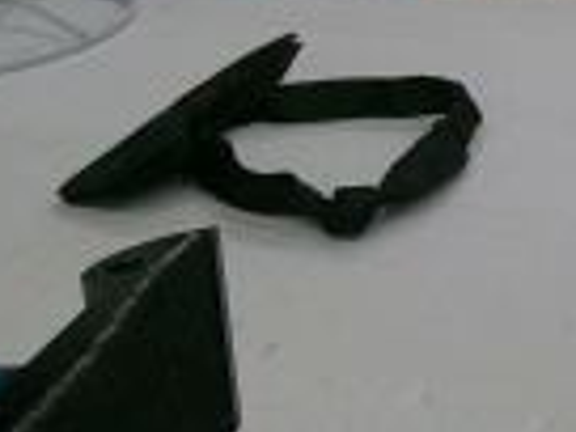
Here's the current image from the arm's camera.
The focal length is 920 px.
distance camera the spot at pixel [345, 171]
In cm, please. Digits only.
29.9

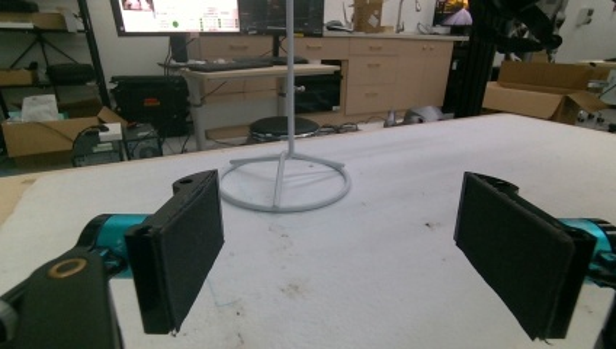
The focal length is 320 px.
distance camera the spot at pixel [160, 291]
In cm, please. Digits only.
6.7

